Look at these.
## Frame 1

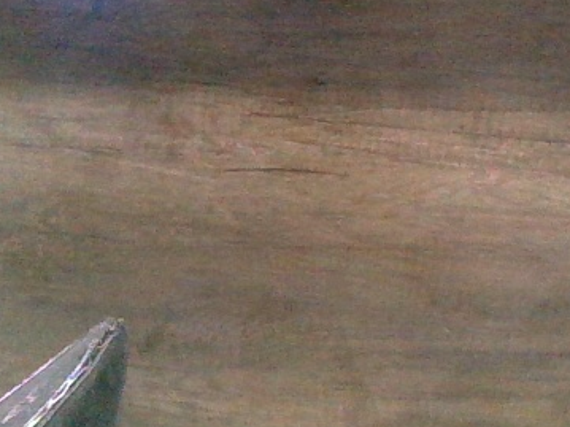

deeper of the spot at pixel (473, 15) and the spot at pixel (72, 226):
spot at pixel (72, 226)
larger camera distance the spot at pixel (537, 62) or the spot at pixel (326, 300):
spot at pixel (326, 300)
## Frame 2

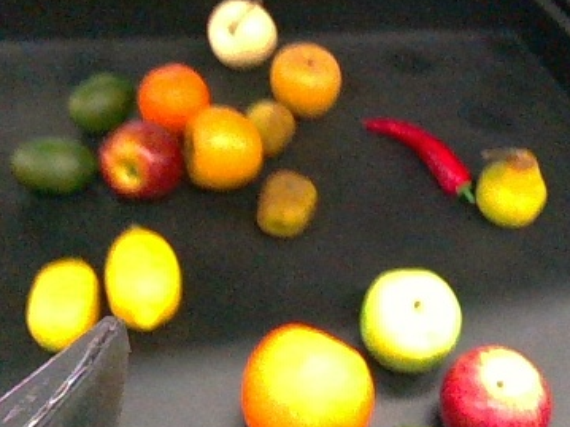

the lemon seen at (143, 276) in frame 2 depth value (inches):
21.0
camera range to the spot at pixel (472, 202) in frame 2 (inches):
27.1
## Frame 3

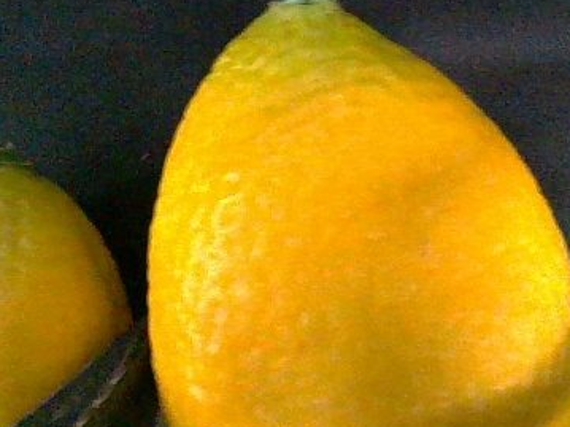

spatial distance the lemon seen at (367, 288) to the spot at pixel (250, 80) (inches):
1.1
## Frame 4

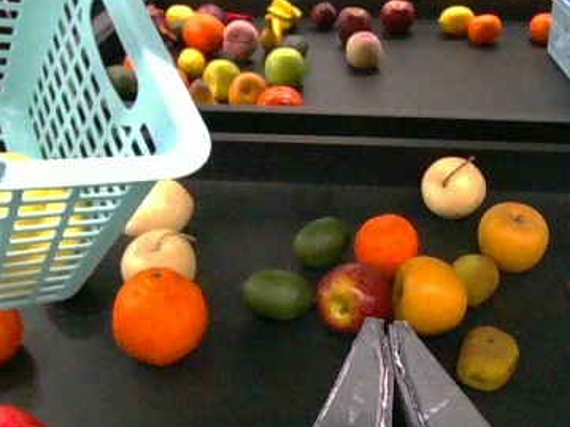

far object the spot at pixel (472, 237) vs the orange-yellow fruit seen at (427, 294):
spot at pixel (472, 237)
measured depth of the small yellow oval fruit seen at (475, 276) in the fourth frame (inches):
28.6
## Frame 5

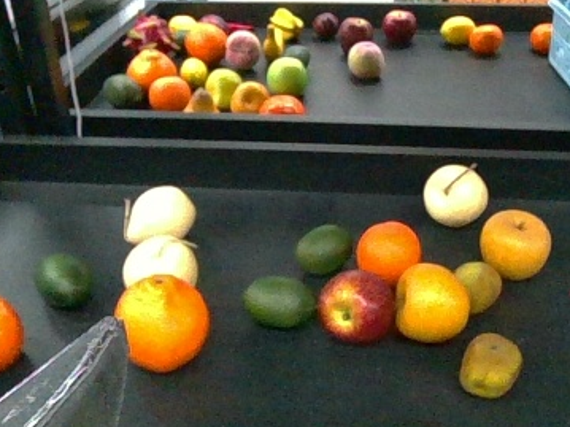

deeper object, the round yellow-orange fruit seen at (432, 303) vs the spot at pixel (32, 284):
spot at pixel (32, 284)
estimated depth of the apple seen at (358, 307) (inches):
26.5
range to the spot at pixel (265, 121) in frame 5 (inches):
43.3
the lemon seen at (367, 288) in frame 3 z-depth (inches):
2.7
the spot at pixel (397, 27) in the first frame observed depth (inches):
13.3
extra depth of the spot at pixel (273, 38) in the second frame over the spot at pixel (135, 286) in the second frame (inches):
12.9
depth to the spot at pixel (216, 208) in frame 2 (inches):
26.0
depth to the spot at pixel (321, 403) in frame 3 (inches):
2.7
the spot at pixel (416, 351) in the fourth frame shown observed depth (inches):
3.5
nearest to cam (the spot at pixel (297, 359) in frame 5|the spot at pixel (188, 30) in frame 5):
spot at pixel (297, 359) in frame 5
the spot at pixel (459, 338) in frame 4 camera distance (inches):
27.3
